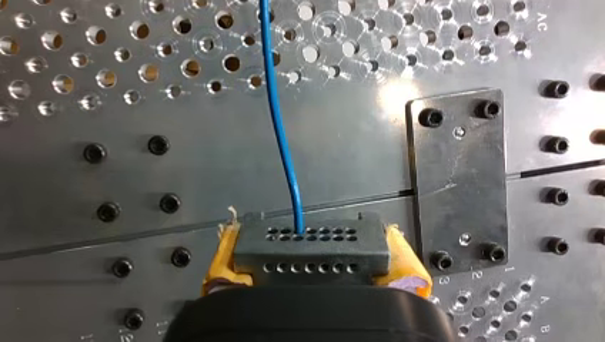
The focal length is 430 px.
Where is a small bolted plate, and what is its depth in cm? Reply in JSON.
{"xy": [458, 163], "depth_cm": 23.2}
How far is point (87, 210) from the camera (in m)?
0.218
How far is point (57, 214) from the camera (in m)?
0.217
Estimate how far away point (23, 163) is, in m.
0.210
